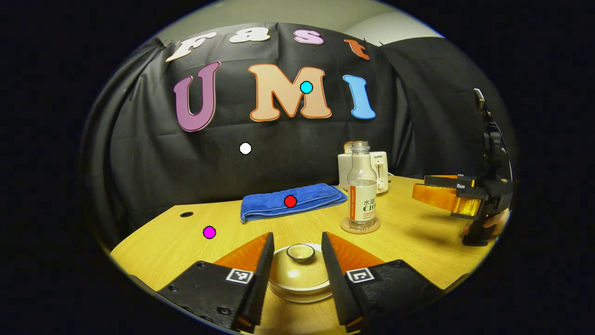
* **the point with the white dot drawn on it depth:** 53 centimeters.
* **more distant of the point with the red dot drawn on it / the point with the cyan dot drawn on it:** The point with the cyan dot drawn on it.
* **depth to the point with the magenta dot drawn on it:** 28 centimeters.
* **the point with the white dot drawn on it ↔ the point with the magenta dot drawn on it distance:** 37 centimeters.
